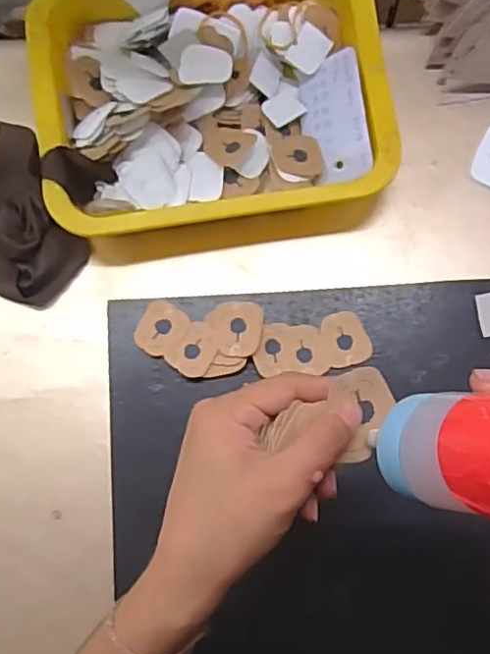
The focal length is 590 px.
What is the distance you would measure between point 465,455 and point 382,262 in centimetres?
28.8

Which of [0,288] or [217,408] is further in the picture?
[0,288]

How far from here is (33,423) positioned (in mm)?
443

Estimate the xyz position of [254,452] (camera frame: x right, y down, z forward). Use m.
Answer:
(0.004, 0.055, 0.251)

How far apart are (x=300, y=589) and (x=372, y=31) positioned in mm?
411

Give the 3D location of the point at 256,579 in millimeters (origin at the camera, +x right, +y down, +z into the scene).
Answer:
(8, 178, 393)

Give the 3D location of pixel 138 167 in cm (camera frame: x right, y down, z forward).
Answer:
(-7.6, -11.4, 45.2)

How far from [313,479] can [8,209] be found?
0.332 metres

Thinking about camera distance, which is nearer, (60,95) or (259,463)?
(259,463)

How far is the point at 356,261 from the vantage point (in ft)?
1.506

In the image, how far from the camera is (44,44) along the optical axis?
46.4 centimetres

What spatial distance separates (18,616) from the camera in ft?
1.312

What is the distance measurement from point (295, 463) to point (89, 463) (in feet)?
0.771

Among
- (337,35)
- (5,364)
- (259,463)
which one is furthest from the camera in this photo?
(337,35)

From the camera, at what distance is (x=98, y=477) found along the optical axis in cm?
43.0

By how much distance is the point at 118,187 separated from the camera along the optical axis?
1.493 ft

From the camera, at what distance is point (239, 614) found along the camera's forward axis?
1.260ft

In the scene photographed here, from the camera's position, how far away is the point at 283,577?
39.5 cm

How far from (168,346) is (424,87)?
29.4 centimetres

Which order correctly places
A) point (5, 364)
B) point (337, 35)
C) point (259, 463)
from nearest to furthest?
point (259, 463)
point (5, 364)
point (337, 35)

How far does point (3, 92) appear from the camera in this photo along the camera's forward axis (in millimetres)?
492

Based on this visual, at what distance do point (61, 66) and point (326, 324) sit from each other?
276 millimetres

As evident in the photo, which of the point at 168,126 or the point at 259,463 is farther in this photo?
the point at 168,126
